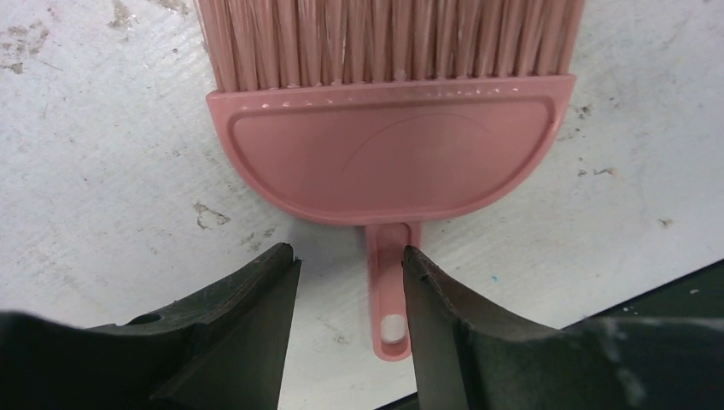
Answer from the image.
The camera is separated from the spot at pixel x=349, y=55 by 12.1 centimeters.
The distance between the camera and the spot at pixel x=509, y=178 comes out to 14.1 centimeters.
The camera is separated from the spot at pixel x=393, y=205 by 14.3 centimeters.
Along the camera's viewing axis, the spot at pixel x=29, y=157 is 13.2 centimeters out.
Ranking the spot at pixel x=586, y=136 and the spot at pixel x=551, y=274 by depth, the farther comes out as the spot at pixel x=551, y=274.
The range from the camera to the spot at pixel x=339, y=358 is 19.1 centimeters.
